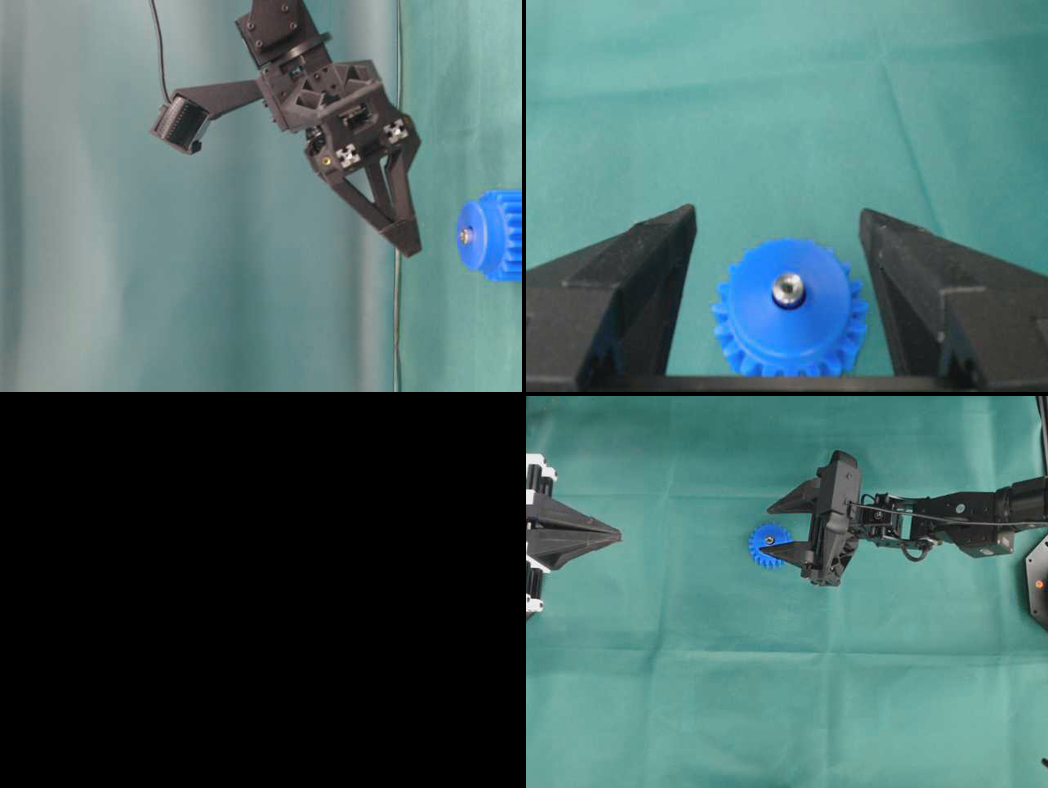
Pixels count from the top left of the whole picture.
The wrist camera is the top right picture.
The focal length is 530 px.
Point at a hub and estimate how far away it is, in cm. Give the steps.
Position in the image: (787, 288)
Edges: (789, 273), (789, 309)
Size in pixels = 309 - 273 = 36 px
True size ≈ 1.4 cm
Distance from the camera = focal length × true size / size in pixels = 530 × 1.4 / 36 = 20.6 cm
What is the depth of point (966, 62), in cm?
32.4
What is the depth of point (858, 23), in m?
0.34
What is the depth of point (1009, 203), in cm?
27.3
